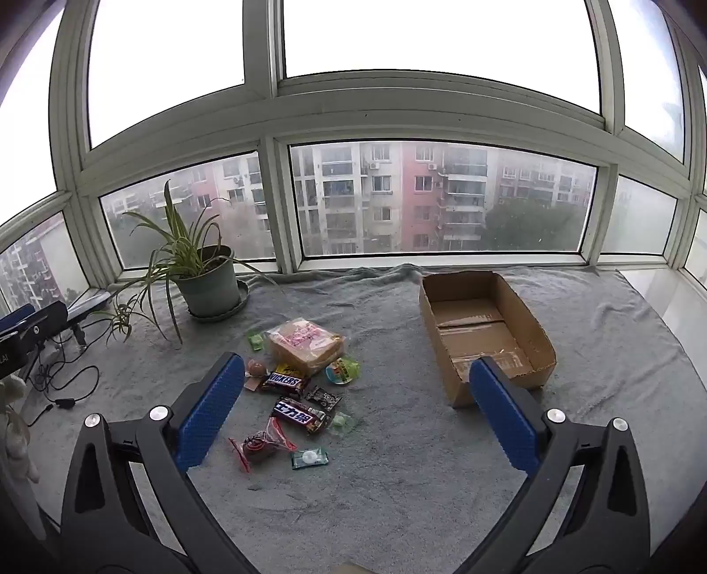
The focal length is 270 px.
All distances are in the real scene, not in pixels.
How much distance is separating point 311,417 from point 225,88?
63.1 cm

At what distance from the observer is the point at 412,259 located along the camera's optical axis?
644 millimetres

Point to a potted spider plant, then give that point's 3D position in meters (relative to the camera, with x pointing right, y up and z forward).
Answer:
(208,287), at (-0.279, -0.017, 0.465)

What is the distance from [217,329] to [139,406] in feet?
0.741

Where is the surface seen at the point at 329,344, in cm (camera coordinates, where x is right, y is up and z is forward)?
(-3.9, -9.8, 39.9)

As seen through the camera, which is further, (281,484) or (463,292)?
(463,292)

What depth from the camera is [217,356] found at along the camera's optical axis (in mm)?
423

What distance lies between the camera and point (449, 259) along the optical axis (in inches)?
25.12

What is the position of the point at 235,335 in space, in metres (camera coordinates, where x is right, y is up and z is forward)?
(-0.224, -0.107, 0.470)

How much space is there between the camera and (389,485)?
241mm

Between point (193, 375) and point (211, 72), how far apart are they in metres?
0.616

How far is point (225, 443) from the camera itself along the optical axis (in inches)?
11.18

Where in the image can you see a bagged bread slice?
[305,342]

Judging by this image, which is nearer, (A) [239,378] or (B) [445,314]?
(A) [239,378]

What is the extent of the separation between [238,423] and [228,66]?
26.23 inches

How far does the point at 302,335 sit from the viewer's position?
41.3cm

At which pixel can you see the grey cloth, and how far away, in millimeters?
(398,464), 264 millimeters

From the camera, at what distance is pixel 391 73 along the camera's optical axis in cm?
42.9

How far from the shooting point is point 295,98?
0.415 metres

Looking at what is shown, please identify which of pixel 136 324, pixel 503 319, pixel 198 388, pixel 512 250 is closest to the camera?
pixel 198 388
